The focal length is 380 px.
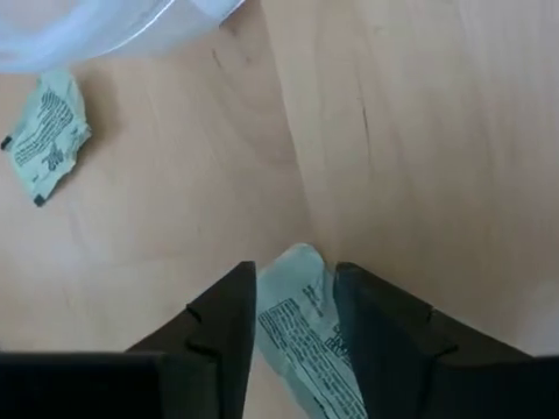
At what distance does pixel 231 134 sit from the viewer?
0.332ft

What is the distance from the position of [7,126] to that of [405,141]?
13.6 cm

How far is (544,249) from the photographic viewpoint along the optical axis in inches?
3.33

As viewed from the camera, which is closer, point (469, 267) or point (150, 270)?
point (469, 267)

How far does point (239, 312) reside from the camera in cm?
7.3

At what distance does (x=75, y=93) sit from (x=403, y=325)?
0.12m

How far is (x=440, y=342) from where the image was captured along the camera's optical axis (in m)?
0.06

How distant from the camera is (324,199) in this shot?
9.5 cm

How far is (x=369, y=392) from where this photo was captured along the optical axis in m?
0.08

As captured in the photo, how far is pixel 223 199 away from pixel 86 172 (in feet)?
0.17

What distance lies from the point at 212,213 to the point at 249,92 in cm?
3.5

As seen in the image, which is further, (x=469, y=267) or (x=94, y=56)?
(x=94, y=56)

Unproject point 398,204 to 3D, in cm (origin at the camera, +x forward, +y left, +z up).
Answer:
(9.0, -2.8, 0.1)

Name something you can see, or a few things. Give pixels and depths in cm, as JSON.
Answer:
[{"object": "green packet", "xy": [301, 317], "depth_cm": 10.3}]

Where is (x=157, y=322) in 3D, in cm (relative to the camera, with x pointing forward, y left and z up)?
(12.0, 4.0, -3.7)

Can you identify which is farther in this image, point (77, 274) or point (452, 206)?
point (77, 274)

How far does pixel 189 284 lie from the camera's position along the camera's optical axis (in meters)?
0.11

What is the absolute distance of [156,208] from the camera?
0.11 m
